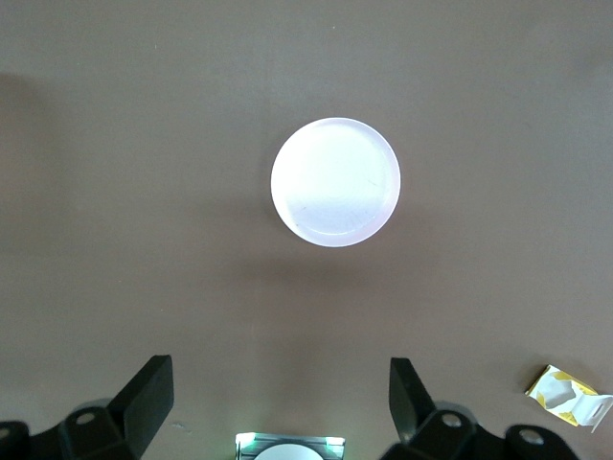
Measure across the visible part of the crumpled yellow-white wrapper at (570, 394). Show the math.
True size: about 7.3 cm
Edges: (559, 418), (578, 380)
Size in pixels = sqrt((578 - 559)^2 + (418 - 380)^2) = 42 px
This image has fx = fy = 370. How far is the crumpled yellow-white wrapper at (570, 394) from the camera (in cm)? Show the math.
Distance from the camera = focal length * true size / size in pixels = 370 * 7.3 / 42 = 64.3 cm
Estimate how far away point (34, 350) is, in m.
0.606
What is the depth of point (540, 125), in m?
0.525
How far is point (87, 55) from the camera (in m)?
0.493
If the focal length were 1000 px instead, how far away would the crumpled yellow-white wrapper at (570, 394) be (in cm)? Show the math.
Distance from the camera = focal length * true size / size in pixels = 1000 * 7.3 / 42 = 173.8 cm
